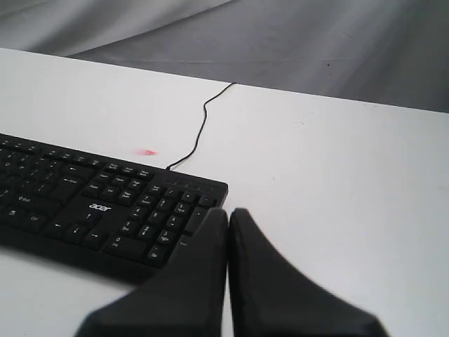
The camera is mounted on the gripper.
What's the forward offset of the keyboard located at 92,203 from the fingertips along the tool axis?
20.8 cm
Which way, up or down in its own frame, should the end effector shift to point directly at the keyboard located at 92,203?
down
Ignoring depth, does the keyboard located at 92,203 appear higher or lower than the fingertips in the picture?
higher
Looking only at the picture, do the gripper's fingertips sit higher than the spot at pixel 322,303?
yep
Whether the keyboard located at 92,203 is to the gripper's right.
nope
